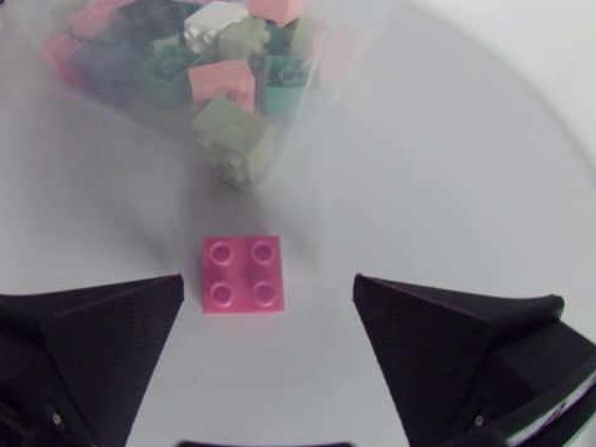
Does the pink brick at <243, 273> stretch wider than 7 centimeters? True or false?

False.

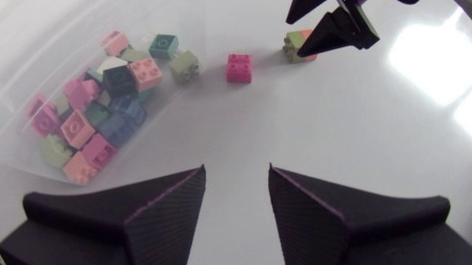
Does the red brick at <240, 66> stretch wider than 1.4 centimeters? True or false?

True.

